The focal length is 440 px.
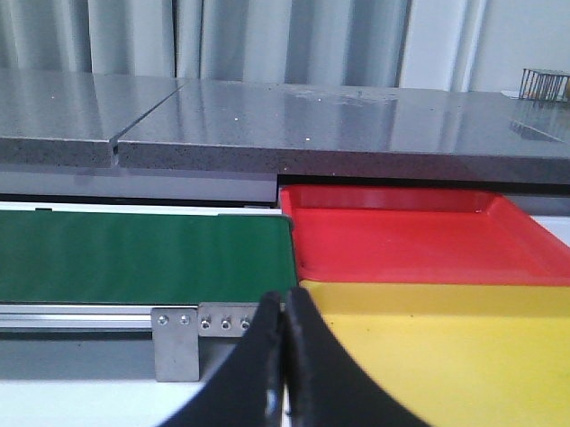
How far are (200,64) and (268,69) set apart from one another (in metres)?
0.177

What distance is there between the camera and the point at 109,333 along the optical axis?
0.399 m

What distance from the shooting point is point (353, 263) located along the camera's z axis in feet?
1.695

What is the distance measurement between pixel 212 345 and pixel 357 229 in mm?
277

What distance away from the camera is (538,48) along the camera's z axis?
1145 mm

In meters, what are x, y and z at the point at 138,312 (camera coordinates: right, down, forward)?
(-0.107, 0.072, 0.326)

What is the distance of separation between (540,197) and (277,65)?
725mm

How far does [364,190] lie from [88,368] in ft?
1.377

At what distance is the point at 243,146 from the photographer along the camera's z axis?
60.0cm

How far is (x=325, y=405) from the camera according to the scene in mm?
66

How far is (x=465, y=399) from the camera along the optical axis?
34.3 centimetres

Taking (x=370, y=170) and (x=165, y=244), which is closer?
(x=165, y=244)

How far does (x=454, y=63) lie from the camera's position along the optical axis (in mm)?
1152

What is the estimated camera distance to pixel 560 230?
619 millimetres

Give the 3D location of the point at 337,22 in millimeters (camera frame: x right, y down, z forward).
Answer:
(134, -489, 1132)

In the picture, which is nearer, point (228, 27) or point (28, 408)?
point (28, 408)

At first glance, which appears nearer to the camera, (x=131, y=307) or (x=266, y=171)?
(x=131, y=307)

